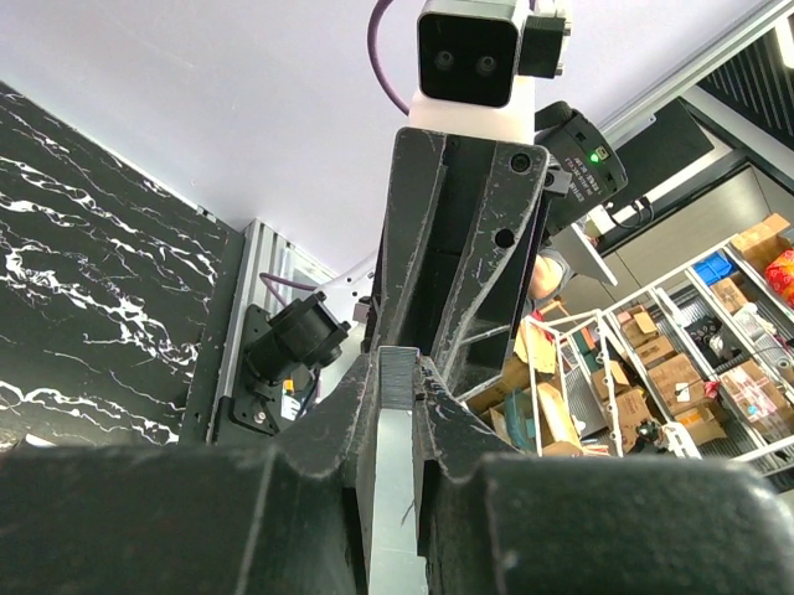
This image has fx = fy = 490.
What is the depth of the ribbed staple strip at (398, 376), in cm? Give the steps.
True size ≈ 1.9 cm
Endpoints: (398, 347), (398, 409)
Apparent size = 409 − 347 = 62 px
Distance = focal length × true size ÷ apparent size = 490 × 1.9 ÷ 62 = 15.0 cm
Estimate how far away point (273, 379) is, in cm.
64.3
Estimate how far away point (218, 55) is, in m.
0.662
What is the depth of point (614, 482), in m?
0.032
